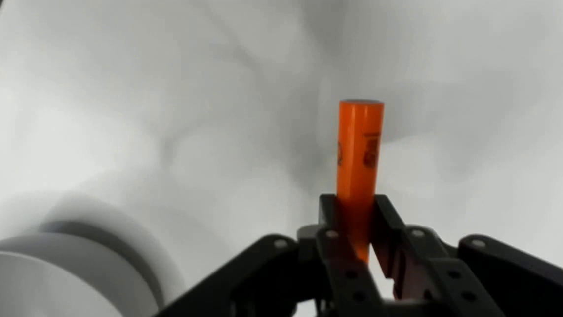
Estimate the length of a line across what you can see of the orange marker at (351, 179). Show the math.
Actual size ~ 1.7 cm
Opposite edges: (336, 178), (375, 181)
Apparent size = sqrt((375 - 336)**2 + (181 - 178)**2) = 39 px
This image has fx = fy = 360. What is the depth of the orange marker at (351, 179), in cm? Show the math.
Depth = focal length * actual size / apparent size = 360 * 1.7 / 39 = 15.7 cm
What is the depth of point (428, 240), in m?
0.125
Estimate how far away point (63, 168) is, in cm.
27.5
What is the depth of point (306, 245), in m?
0.129
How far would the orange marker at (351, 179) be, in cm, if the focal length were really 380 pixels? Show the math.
Depth = focal length * actual size / apparent size = 380 * 1.7 / 39 = 16.6 cm
